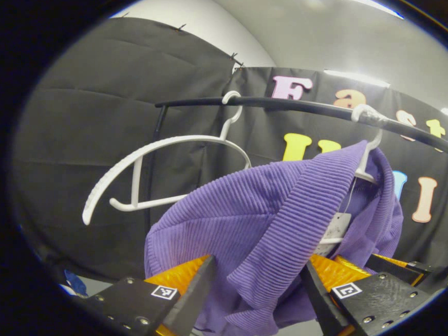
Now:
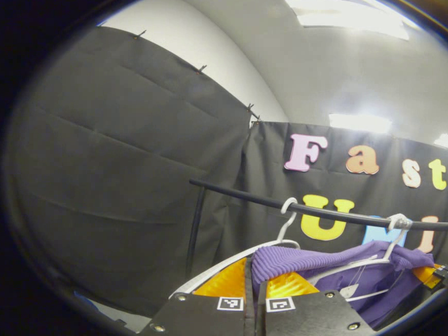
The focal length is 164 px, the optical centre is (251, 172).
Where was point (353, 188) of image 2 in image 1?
[340, 130]
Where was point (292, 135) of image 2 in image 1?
[275, 77]
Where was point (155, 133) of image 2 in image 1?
[130, 81]
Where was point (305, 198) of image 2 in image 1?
[287, 136]
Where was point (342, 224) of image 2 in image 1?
hidden
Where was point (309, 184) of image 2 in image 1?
[291, 122]
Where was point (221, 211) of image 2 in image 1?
[197, 152]
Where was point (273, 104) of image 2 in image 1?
[263, 56]
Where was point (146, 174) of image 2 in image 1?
[120, 119]
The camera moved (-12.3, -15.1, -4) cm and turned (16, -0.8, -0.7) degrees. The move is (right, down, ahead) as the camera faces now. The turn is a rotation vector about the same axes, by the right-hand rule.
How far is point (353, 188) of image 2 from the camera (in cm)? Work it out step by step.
Match in image 1: (340, 130)
Lens distortion: too large to triangulate
Depth ≈ 91.3 cm
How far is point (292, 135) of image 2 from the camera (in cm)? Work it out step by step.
Match in image 1: (275, 77)
Lens distortion: too large to triangulate
Depth ≈ 124.2 cm
